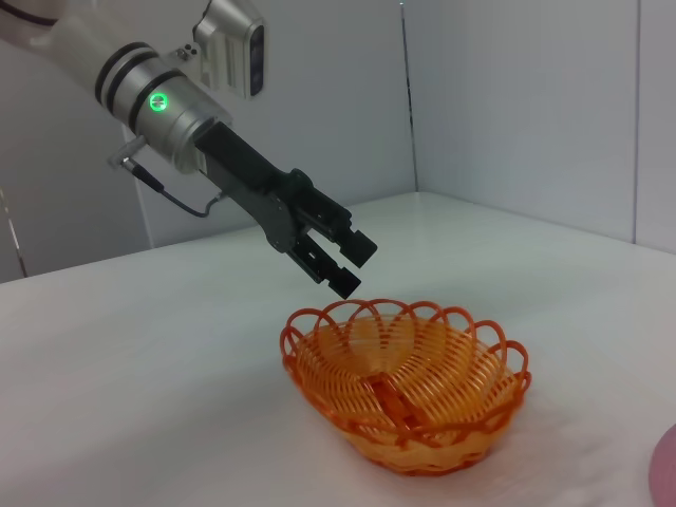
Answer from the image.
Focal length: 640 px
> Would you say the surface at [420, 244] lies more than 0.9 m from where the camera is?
No
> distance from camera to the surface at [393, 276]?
Around 0.613 m
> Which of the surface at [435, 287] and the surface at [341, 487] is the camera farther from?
The surface at [435, 287]
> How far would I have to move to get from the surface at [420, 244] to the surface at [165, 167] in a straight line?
Around 0.345 m
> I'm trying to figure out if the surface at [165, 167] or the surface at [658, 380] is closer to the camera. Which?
The surface at [658, 380]
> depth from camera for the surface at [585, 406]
Around 0.368 m
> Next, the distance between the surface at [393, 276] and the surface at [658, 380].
Around 0.273 m
